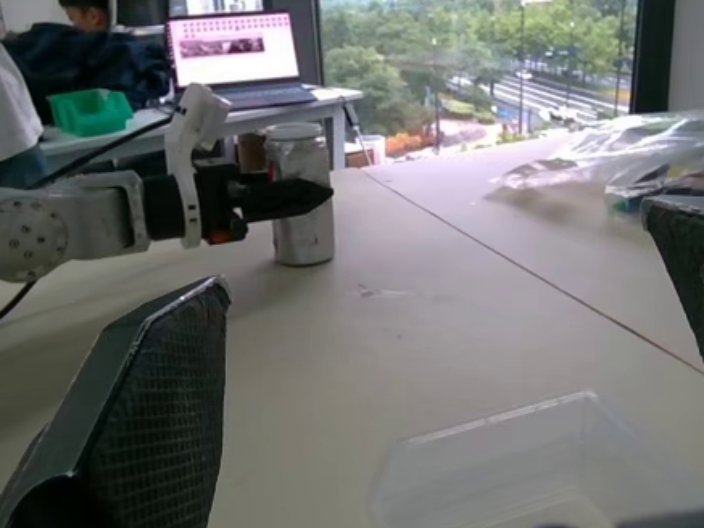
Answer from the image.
Please report the distance between the lens and the spot at <203, 499>. Use meters. Reply in plain English. -> Around 0.082 m.
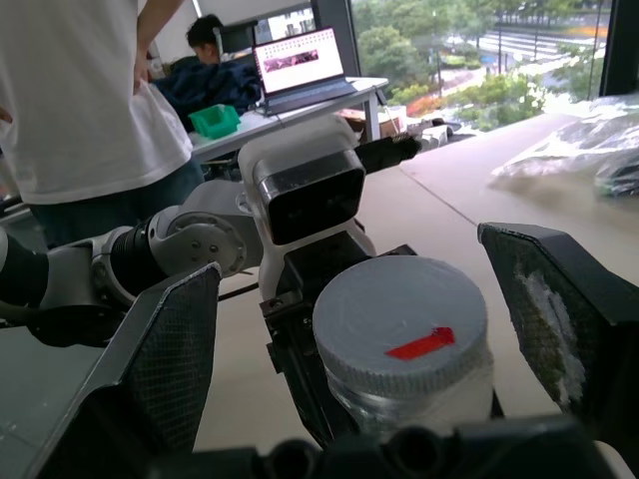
Please report the distance between the lens and the white shirt at <91, 90>. Use meters. Reply in plain English. -> Around 0.880 m.
